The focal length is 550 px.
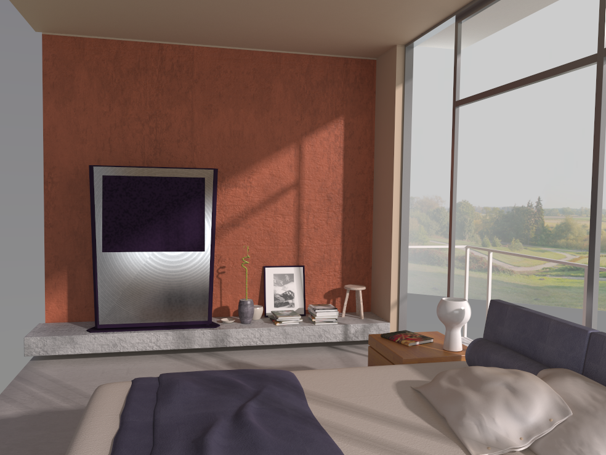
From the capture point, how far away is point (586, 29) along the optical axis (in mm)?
19718

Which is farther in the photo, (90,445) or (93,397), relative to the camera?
(93,397)

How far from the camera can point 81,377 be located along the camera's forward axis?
185 inches

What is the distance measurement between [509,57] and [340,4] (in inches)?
735

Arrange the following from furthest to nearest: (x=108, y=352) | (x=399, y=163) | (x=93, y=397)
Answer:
(x=399, y=163)
(x=108, y=352)
(x=93, y=397)

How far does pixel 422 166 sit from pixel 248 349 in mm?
18147

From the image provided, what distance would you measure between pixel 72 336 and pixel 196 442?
3.41 m

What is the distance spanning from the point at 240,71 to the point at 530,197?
17598 millimetres

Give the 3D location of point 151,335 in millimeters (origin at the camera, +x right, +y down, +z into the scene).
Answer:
(-1448, 1025, 5206)

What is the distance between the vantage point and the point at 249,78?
5.86m

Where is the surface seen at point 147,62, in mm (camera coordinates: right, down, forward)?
(-1597, -1692, 5615)

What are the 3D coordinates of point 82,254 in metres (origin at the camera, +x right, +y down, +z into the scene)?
(-2.25, 0.27, 5.57)

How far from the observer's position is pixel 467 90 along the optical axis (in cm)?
2162

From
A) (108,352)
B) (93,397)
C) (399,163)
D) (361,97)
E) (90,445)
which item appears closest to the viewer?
(90,445)

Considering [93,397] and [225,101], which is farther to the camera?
[225,101]

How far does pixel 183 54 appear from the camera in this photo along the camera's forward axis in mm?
5697

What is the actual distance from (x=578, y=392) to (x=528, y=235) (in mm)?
19999

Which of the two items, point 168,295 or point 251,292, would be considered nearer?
point 168,295

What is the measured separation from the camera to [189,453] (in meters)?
2.04

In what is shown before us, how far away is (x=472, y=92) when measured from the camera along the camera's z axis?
70.7ft

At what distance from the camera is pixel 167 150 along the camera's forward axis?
5.71 m

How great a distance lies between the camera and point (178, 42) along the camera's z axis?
18.5ft

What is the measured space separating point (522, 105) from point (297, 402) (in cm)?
2070
